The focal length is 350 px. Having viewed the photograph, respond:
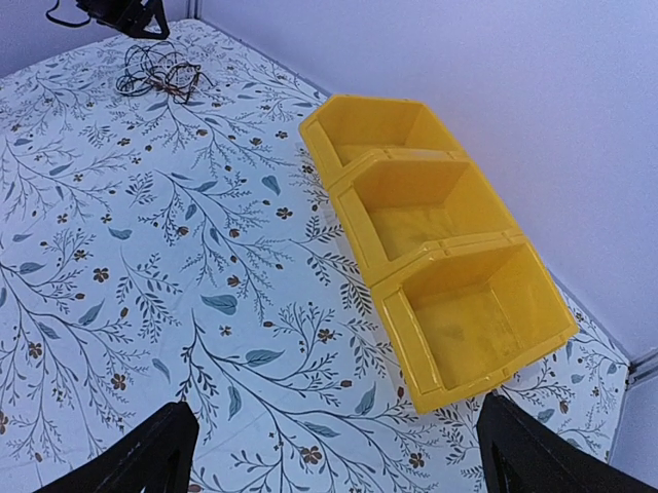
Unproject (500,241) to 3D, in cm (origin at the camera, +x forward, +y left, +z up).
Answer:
(31.7, -16.6, 0.2)

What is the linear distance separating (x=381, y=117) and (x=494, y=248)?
0.240 m

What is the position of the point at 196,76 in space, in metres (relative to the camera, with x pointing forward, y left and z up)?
(0.504, 0.220, 0.276)

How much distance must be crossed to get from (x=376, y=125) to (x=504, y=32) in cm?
21.7

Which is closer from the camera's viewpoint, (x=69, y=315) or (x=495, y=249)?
(x=69, y=315)

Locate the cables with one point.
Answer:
(159, 70)

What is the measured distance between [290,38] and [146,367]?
1.949 feet

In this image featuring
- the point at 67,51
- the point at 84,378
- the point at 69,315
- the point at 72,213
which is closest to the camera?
the point at 84,378

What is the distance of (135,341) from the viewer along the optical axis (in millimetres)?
253

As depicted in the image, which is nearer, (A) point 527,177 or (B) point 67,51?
(A) point 527,177

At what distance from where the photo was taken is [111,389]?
22.4cm

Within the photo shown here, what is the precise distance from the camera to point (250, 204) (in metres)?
0.371

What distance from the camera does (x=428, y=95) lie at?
46.6 cm

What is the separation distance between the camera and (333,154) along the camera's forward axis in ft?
1.261

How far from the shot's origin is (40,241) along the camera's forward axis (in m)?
0.274

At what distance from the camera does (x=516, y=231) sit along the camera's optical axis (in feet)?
1.104

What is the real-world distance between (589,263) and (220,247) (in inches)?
19.03

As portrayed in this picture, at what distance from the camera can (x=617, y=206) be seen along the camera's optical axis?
1.131ft
